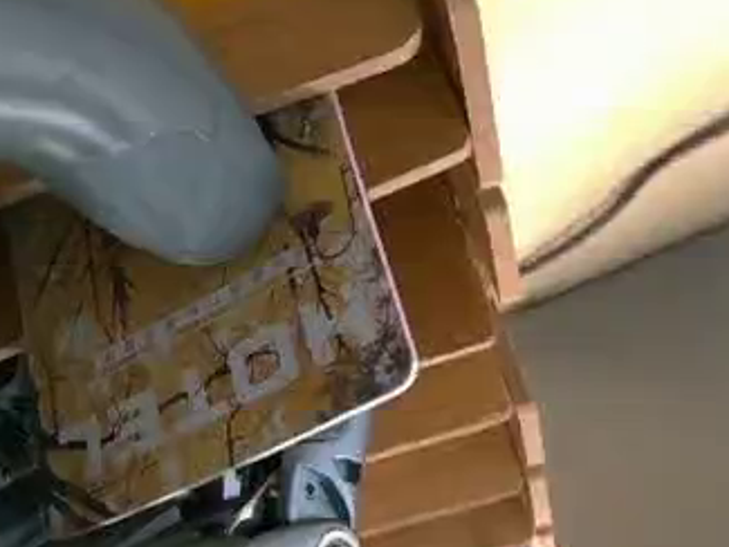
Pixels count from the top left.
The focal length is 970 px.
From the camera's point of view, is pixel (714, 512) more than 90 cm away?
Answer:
No.
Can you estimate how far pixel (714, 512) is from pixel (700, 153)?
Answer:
13.6 cm.
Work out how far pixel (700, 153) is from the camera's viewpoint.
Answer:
36.9 cm.
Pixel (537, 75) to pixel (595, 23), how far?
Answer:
2.2 cm.
